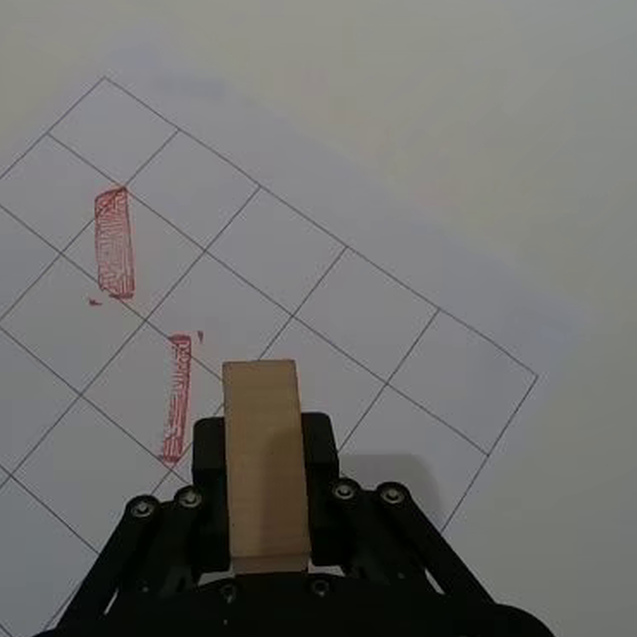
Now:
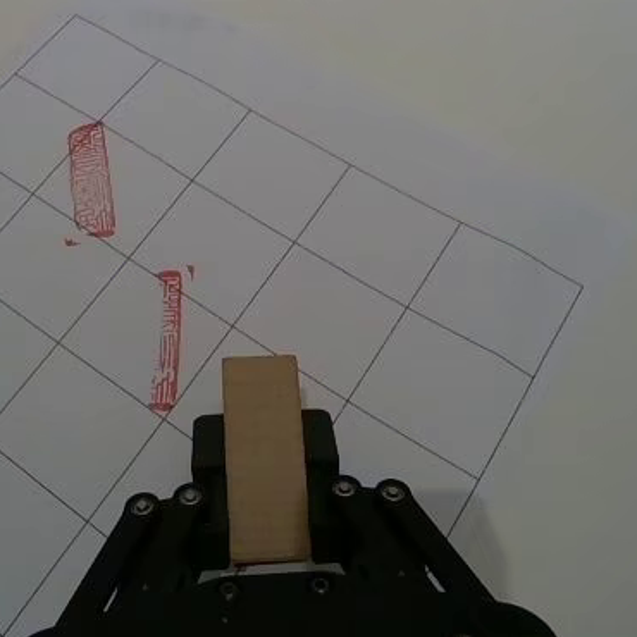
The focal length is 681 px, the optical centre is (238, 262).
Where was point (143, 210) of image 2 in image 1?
[160, 277]
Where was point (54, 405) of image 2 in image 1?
[75, 451]
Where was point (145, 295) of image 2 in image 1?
[158, 356]
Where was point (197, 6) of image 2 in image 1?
[216, 79]
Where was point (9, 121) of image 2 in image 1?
[39, 180]
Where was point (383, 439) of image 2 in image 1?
hidden
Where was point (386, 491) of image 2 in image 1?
on the gripper
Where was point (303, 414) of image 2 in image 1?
on the gripper
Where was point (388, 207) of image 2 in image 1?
[377, 290]
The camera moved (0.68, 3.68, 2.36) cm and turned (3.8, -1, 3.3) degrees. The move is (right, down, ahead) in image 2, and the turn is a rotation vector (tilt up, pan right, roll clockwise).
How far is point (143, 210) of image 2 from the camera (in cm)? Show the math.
In image 1: (160, 277)
Lens distortion: small
Without the rotation = (160, 277) rotated by (-3.8, 1, -3.3) degrees = (174, 326)
Parallax in y = 326 - 210 = 116 px
Pixels from centre = 326 - 262 = 64 px
Depth = (focal length · move down - pixels from centre · move ahead) / parallax = (681 · 3.68 - 64 · 2.36) / 116 = (2506.08 - 151.04) / 116 = 2355.04 / 116 = 20.3 cm
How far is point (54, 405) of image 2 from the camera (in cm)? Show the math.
In image 1: (75, 451)
Lens distortion: small
Without the rotation = (75, 451) rotated by (-3.8, 1, -3.3) degrees = (97, 509)
Parallax in y = 509 - 405 = 104 px
Pixels from centre = 509 - 262 = 247 px
Depth = (focal length · move down - pixels from centre · move ahead) / parallax = (681 · 3.68 - 247 · 2.36) / 104 = (2506.08 - 582.92) / 104 = 1923.16 / 104 = 18.5 cm
